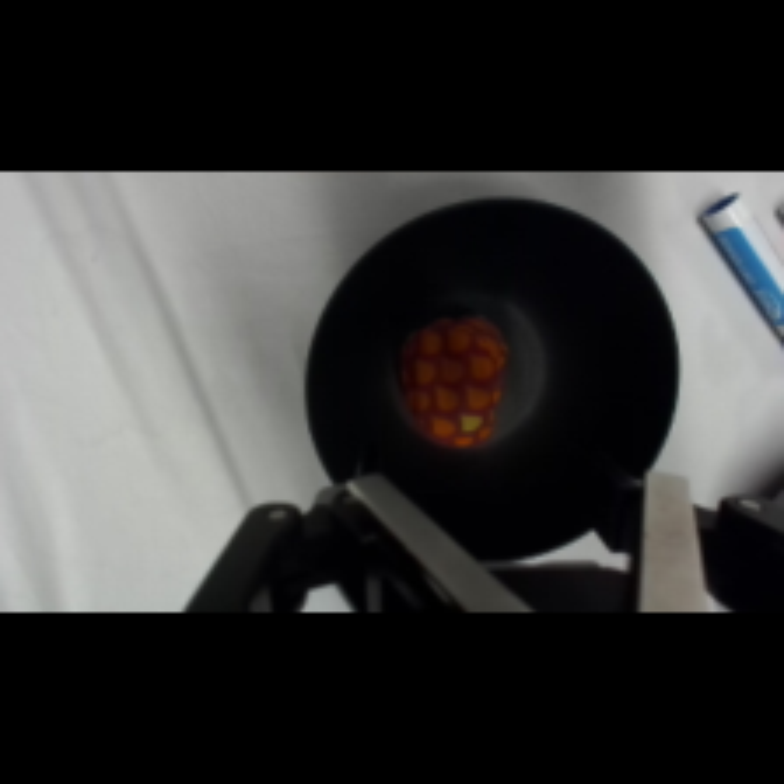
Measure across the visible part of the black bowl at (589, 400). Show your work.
Physical size ≈ 17.1 cm
Opposite edges: (339, 285), (657, 455)
Size in pixels = √((657 − 339)² + (455 − 285)²) = 361 px
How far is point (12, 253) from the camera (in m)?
0.23
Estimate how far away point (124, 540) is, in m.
0.27
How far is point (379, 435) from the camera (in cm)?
24.5
